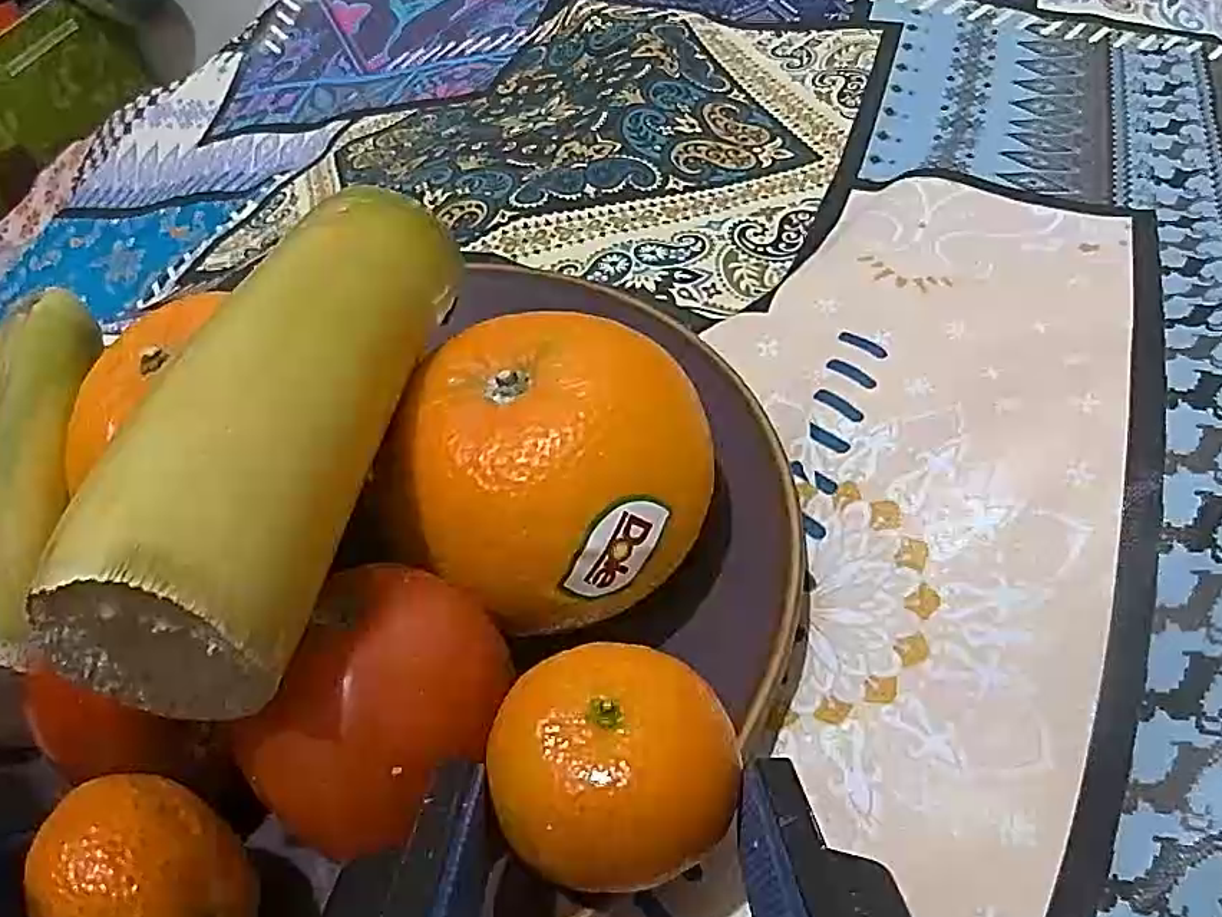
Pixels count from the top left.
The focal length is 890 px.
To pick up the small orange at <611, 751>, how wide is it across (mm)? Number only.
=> 33
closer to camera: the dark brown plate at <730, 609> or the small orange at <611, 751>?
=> small orange
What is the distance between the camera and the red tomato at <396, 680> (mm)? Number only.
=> 123
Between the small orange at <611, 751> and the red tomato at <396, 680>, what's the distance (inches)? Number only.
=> 1.4
